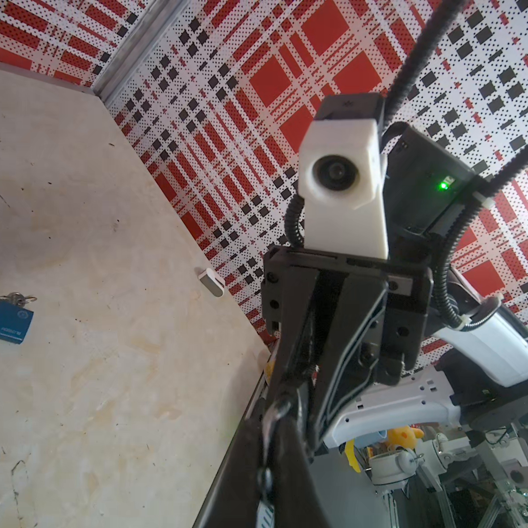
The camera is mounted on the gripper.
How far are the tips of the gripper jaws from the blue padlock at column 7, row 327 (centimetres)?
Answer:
About 35.7 cm
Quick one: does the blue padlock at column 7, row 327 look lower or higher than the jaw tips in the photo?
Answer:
Higher
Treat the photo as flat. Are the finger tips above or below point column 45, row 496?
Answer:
Above
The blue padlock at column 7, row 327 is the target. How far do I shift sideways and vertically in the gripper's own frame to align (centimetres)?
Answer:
27.2 cm left, 11.1 cm down
